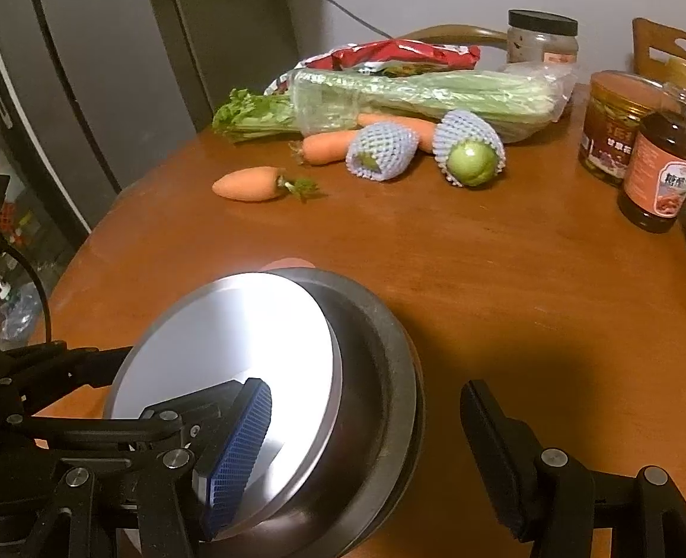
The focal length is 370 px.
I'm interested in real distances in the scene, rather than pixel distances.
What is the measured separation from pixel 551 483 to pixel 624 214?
29.7cm

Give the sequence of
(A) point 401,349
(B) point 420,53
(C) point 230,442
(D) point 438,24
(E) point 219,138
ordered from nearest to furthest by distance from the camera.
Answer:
(C) point 230,442, (A) point 401,349, (B) point 420,53, (E) point 219,138, (D) point 438,24

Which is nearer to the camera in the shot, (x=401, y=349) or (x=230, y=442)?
(x=230, y=442)

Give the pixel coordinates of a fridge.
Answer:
(50,62)

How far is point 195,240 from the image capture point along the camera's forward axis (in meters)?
0.327

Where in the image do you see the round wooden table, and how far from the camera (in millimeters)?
(584, 329), 193 millimeters

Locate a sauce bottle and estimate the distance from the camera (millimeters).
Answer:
(661,175), 195 millimeters

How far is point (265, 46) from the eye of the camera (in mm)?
1006

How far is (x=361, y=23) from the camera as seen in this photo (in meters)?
1.077

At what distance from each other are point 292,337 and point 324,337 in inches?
0.62

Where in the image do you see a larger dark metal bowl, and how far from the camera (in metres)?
(376, 395), 0.124 metres

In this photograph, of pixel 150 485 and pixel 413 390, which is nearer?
pixel 150 485

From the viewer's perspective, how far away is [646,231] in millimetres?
235

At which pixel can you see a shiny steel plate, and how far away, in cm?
(234, 335), 15.1 cm

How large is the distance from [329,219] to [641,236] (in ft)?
0.896

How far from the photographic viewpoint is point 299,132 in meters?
0.404

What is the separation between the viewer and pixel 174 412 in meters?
0.119

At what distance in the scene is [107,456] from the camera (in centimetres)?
8.5

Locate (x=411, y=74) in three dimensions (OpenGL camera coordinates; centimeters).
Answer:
(7.6, 24.2, -38.0)

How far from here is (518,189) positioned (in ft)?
0.970

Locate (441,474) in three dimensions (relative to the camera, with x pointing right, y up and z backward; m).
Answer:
(0.048, -0.097, -0.159)

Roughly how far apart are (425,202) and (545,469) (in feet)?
0.856
